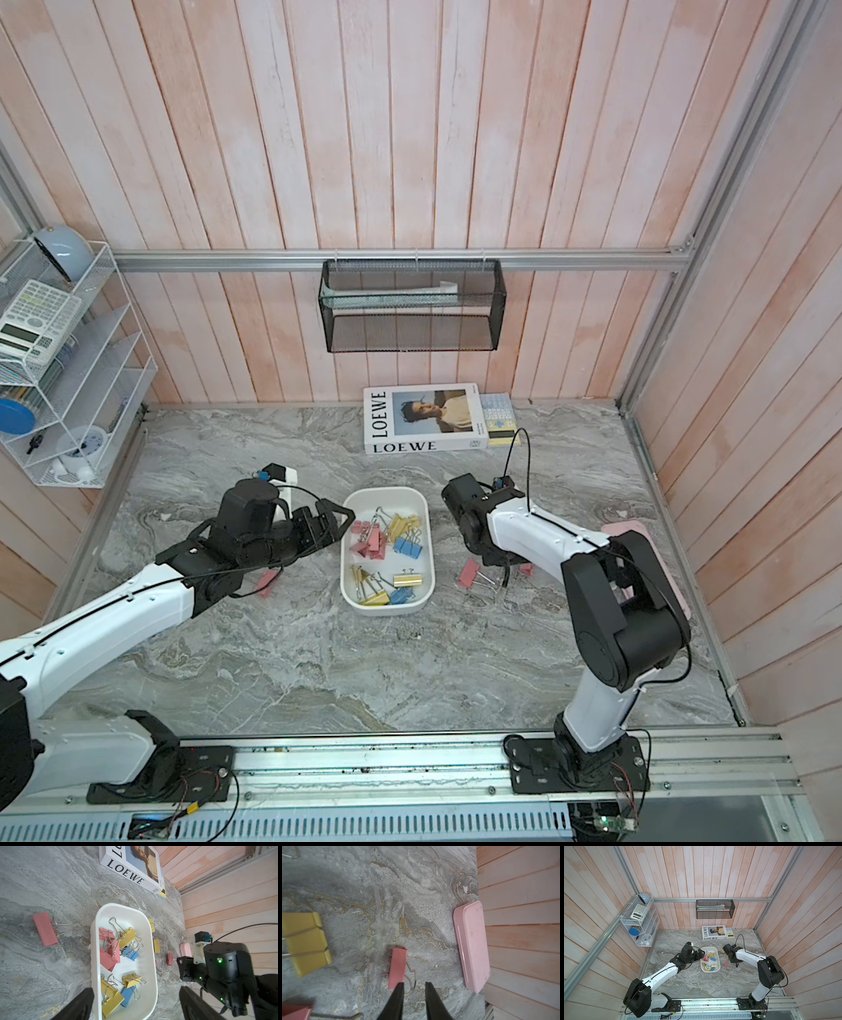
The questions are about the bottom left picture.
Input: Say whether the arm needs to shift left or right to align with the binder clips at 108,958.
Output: Left.
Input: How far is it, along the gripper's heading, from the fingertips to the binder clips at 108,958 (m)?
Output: 0.100 metres forward.
